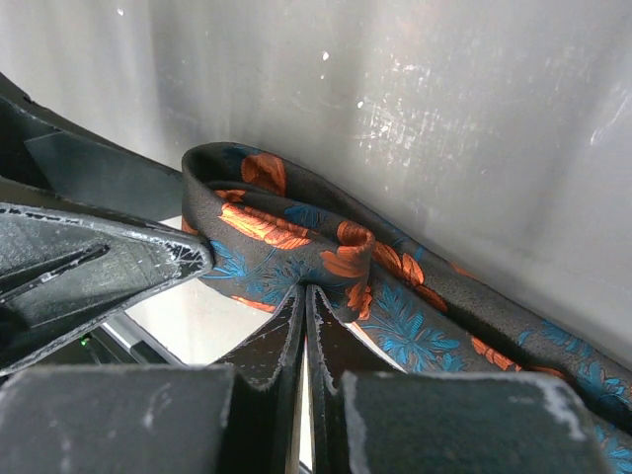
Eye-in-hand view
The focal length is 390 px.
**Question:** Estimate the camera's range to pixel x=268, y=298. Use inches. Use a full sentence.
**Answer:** The camera is separated from pixel x=268, y=298 by 5.7 inches.

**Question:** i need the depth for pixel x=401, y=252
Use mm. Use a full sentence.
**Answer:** From the viewpoint of this photo, pixel x=401, y=252 is 137 millimeters away.

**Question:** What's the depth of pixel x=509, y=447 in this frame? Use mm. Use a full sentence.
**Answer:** Pixel x=509, y=447 lies at roughly 30 millimeters from the camera.

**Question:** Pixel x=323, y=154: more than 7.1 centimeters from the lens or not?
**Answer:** Yes

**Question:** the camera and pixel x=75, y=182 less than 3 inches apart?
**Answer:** No

